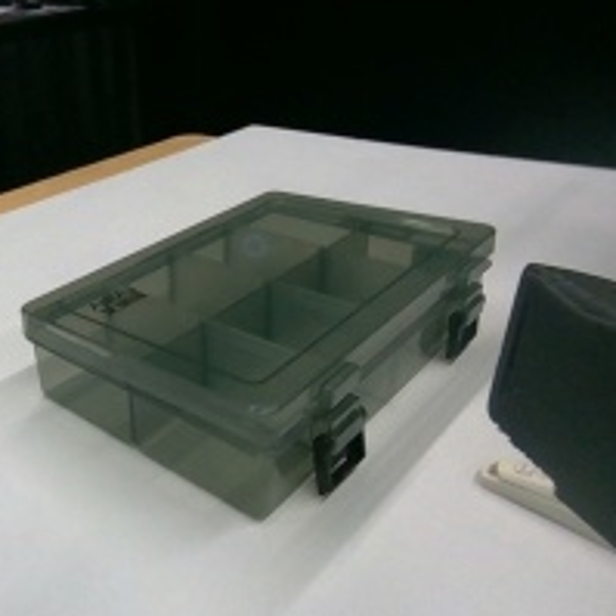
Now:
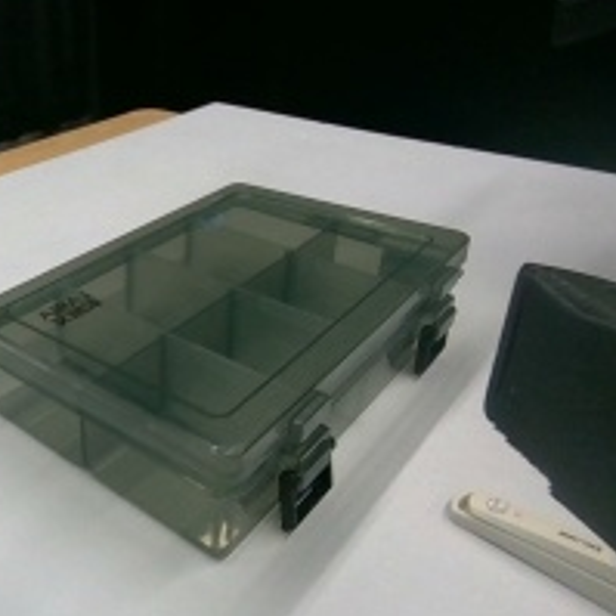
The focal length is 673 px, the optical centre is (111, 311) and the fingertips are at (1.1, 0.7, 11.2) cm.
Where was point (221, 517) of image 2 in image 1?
[260, 482]
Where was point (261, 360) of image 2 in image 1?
[295, 339]
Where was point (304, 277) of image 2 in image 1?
[338, 270]
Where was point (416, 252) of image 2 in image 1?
[443, 244]
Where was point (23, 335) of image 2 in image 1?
[78, 324]
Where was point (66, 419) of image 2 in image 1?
[116, 399]
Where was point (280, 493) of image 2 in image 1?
[315, 460]
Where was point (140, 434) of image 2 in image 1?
[183, 402]
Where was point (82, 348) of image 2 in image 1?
[130, 332]
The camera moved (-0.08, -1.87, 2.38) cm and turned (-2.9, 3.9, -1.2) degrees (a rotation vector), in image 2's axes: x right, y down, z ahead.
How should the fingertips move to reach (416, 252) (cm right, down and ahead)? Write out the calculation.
In image 1: (443, 244)
Lens distortion: small
With the camera's turn undone = (443, 244) rotated by (2.9, -3.9, 1.2) degrees = (391, 218)
Parallax in y = 218 − 252 = -34 px
Pixels from centre = 218 − 311 = -93 px
Depth = (focal length × move down − pixels from centre × move ahead) ÷ parallax = (673 × (-1.87) − (-93) × 2.38) ÷ (-34) = (-1258.51 − (-221.34)) ÷ (-34) = -1037.17 ÷ (-34) = 30.5 cm
Right of the camera = (x − centre x) × depth ÷ focal length = (416 − 111) × 30.5 ÷ 673 = 13.8 cm
Down from the camera = (y − centre y) × depth ÷ focal length = (252 − 311) × 30.5 ÷ 673 = -2.7 cm
From the fingertips = (right, down, depth) − fingertips = (13.8, -2.7, 30.5) − (1.1, 0.7, 11.2) = (12.7, -3.4, 19.3) cm
Between the fingers? no
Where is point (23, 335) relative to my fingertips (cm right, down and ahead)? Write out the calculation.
In image 1: (78, 324)
Lens distortion: small
With the camera's turn undone = (78, 324) rotated by (2.9, -3.9, 1.2) degrees = (32, 289)
Parallax in y = 289 − 335 = -46 px
Pixels from centre = 289 − 311 = -22 px
Depth = (focal length × move down − pixels from centre × move ahead) ÷ parallax = (673 × (-1.87) − (-22) × 2.38) ÷ (-46) = (-1258.51 − (-52.36)) ÷ (-46) = -1206.15 ÷ (-46) = 26.2 cm
Right of the camera = (x − centre x) × depth ÷ focal length = (23 − 111) × 26.2 ÷ 673 = -3.4 cm
Down from the camera = (y − centre y) × depth ÷ focal length = (335 − 311) × 26.2 ÷ 673 = 0.9 cm
From the fingertips = (right, down, depth) − fingertips = (-3.4, 0.9, 26.2) − (1.1, 0.7, 11.2) = (-4.5, 0.2, 15.0) cm
Between the fingers? no
